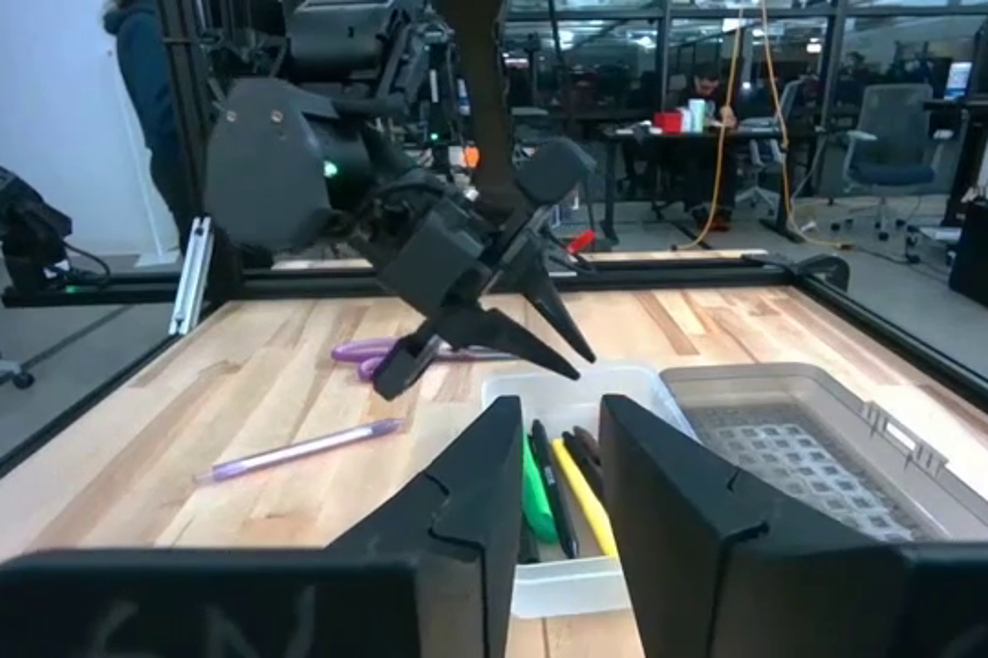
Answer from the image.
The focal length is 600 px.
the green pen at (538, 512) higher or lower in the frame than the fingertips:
lower
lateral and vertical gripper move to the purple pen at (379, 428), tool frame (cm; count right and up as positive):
-12.3, -18.2
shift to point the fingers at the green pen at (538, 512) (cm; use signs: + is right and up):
-0.1, -16.6
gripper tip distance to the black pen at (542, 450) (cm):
30.0
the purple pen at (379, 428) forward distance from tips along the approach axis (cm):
31.6
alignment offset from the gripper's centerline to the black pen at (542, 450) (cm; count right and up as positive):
0.3, -16.2
